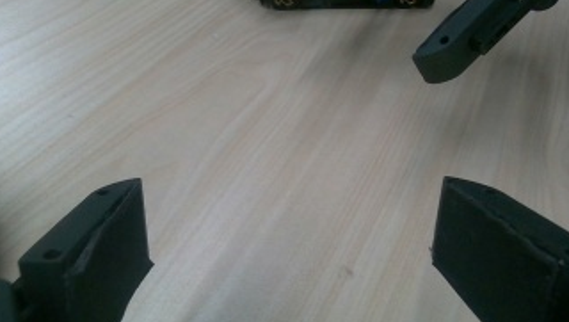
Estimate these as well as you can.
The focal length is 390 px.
Looking at this photo, what's the depth of point (107, 34)? Report lengths in centimetres. Answer: 22.4 cm.
What's the distance from my viewpoint to point (148, 68)? Report lengths in centimetres. Answer: 21.0 cm.
How far is point (397, 79) to point (16, 164)? Report lengths in centimetres. Answer: 20.5 cm.
Give me the direct distance from point (269, 153) to point (548, 249). Report lengths in centimetres. Answer: 13.0 cm.
How far away from the viewer does point (548, 249) sit? Report lengths in centimetres. Answer: 6.7 cm.
What's the z-distance of point (102, 301) from the camera? Report lengths in centimetres. Answer: 7.0 cm.
What is the distance between the camera and point (16, 164)? Report lengths in centimetres. Answer: 16.0 cm.
